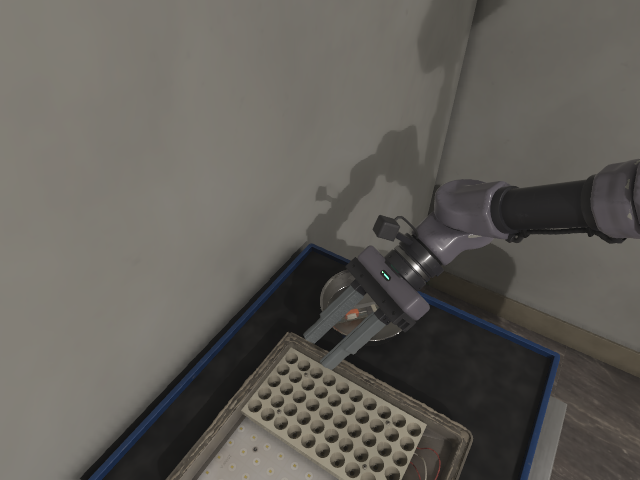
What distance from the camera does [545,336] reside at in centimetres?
185.7

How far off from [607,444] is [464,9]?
150.2cm

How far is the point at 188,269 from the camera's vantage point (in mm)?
595

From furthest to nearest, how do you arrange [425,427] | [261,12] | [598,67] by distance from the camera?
[598,67] > [425,427] > [261,12]

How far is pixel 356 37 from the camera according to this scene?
0.750 metres

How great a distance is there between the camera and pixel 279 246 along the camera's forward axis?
797mm

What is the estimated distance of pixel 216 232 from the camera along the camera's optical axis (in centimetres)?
61.7

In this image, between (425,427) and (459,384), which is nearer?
(425,427)

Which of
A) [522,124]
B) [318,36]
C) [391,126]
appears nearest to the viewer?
[318,36]

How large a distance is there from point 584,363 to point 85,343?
187.1 centimetres

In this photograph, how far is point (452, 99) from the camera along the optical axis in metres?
1.464

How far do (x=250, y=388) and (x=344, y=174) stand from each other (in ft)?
1.599

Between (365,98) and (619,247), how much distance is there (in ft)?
3.705

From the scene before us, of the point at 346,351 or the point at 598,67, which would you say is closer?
the point at 346,351

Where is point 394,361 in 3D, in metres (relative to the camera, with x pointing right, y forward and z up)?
(0.114, 0.682, -0.186)

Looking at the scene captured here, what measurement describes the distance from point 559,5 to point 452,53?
287 millimetres

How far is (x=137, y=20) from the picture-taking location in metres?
0.395

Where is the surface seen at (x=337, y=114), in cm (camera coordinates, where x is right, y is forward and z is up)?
(3.1, 79.7, 22.5)

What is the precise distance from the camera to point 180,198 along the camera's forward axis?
52.9cm

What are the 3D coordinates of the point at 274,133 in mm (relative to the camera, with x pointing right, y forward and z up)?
(-66, 648, 155)

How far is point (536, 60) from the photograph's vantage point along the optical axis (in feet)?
4.215

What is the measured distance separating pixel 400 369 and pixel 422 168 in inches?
36.68

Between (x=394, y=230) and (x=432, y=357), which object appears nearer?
(x=394, y=230)
